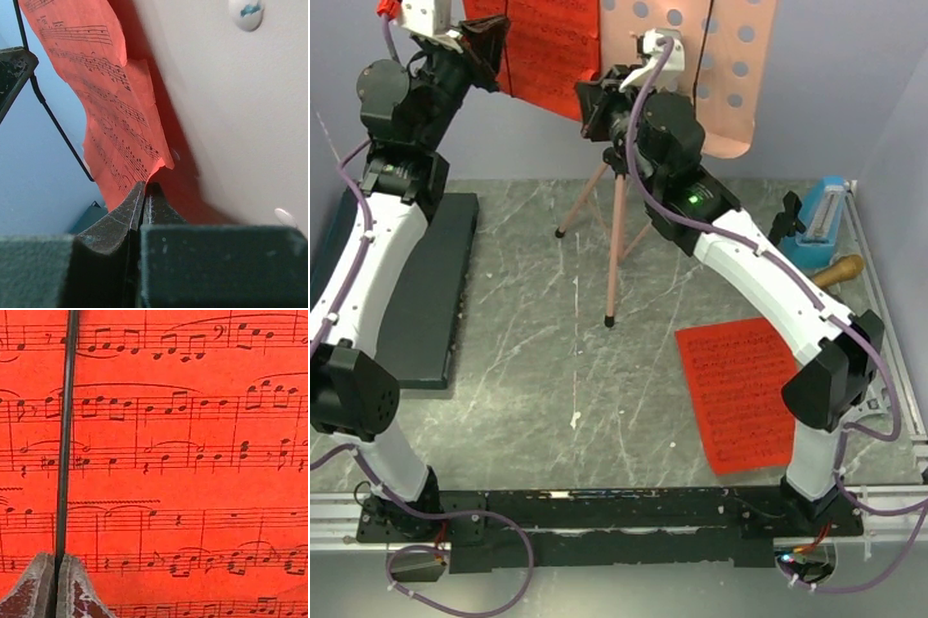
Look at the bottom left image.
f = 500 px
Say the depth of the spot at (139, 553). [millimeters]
Roughly 178mm.
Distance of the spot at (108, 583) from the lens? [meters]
Maybe 0.180m.
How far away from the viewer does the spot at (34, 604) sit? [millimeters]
The depth is 97mm.
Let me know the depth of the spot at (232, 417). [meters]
0.168m from the camera.
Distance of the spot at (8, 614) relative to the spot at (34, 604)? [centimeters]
Close to 0.7cm.
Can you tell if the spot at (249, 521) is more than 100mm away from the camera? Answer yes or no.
yes
